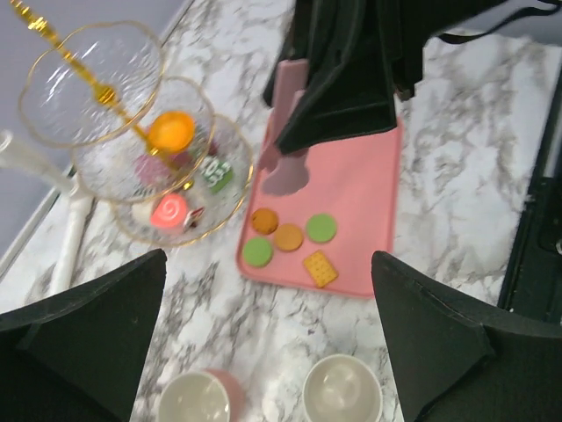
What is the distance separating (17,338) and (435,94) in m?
0.634

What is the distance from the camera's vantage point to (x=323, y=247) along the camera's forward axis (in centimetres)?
50.4

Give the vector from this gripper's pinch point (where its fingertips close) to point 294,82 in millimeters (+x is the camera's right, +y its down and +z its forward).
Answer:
(14, -111, 89)

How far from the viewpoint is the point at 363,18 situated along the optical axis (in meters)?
0.172

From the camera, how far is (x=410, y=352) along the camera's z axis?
0.105 m

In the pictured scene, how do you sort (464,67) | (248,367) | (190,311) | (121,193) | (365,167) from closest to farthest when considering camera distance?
(121,193) → (248,367) → (190,311) → (365,167) → (464,67)

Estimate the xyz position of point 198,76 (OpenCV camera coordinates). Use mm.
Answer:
(-165, -268, 660)

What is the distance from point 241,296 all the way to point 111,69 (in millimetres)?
331

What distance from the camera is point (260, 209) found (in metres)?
0.531

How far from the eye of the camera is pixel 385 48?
0.179 m

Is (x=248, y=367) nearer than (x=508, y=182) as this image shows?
Yes

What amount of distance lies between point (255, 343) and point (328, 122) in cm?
34.9

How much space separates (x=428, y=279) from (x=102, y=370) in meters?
0.101

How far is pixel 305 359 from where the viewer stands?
18.02 inches

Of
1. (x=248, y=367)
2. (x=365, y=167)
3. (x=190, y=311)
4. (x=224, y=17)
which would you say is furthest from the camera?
(x=224, y=17)

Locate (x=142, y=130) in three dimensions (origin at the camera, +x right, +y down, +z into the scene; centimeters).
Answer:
(-18.2, -10.9, 44.1)

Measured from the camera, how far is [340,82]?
202 mm

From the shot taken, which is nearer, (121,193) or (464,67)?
(121,193)

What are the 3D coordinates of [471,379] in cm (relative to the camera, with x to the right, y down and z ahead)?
(3.9, 3.4, 7.1)

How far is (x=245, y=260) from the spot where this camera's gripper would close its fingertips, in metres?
0.367

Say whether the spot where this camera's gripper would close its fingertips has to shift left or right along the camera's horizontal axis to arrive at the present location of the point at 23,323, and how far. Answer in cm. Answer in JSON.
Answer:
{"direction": "left", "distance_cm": 4.9}

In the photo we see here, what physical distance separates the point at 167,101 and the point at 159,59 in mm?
132

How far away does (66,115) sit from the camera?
1.170 ft

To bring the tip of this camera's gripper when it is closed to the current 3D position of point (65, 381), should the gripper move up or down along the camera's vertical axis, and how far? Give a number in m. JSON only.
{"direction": "down", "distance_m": 0.020}

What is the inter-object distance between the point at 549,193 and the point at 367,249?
0.889ft

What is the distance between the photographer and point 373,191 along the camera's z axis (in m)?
0.525

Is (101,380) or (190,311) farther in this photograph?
(190,311)
